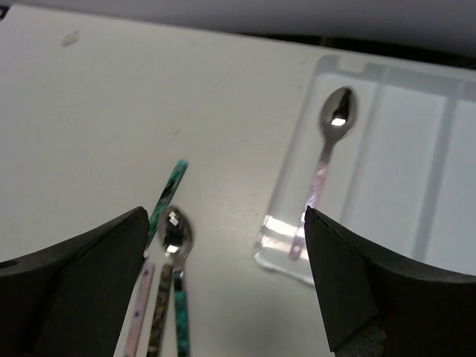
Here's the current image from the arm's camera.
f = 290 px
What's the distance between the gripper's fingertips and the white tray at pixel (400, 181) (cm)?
~26.2 cm
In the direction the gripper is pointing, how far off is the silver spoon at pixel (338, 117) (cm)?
~19.0 cm
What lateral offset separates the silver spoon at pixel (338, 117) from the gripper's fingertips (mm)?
120 mm to the right
